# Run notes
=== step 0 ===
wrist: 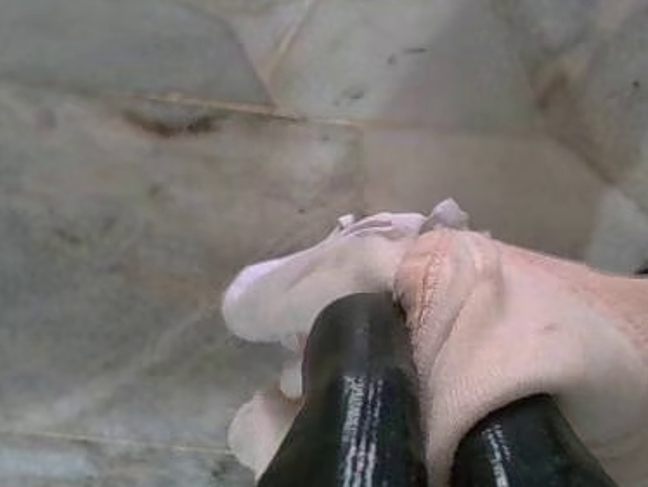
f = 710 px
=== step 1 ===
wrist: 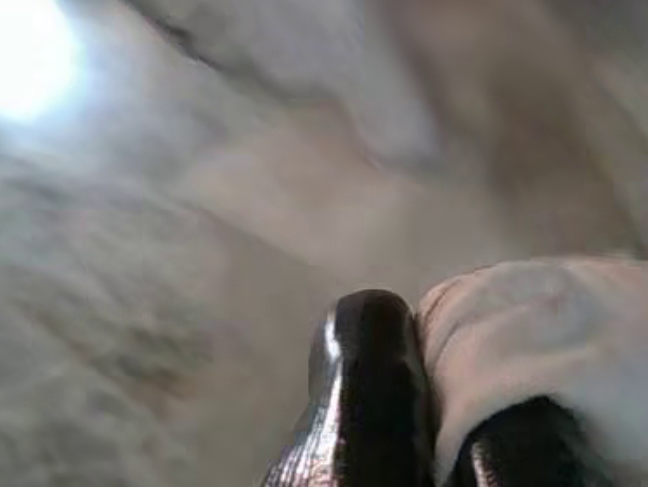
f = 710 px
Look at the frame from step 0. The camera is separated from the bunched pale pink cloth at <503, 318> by 8 centimeters.
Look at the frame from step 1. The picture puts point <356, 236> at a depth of 93 centimeters.
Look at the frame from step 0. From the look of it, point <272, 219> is 63 centimeters from the camera.
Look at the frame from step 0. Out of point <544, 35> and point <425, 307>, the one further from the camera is point <544, 35>.
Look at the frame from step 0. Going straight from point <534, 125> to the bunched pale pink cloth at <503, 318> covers 60 centimeters.
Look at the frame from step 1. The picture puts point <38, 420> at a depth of 108 centimeters.
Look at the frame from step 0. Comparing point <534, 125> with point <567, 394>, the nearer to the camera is point <567, 394>.
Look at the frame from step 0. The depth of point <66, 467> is 62 centimeters.
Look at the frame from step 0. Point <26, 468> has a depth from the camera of 62 centimeters.
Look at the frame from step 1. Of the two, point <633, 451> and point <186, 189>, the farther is point <186, 189>.
